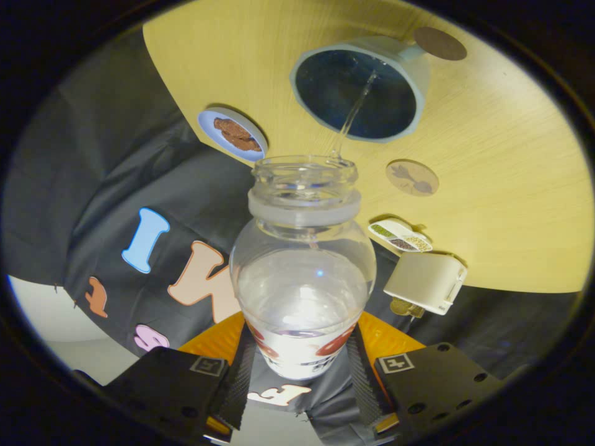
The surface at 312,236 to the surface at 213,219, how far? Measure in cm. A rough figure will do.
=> 73 cm
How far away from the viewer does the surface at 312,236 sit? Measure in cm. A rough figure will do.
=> 7 cm
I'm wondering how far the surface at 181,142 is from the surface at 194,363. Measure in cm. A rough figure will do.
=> 91 cm
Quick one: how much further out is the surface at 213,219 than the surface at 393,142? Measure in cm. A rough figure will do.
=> 51 cm
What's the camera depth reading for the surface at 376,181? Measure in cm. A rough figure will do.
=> 34 cm
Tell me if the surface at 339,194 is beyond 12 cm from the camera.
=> no
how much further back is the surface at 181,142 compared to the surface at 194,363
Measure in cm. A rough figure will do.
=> 64 cm
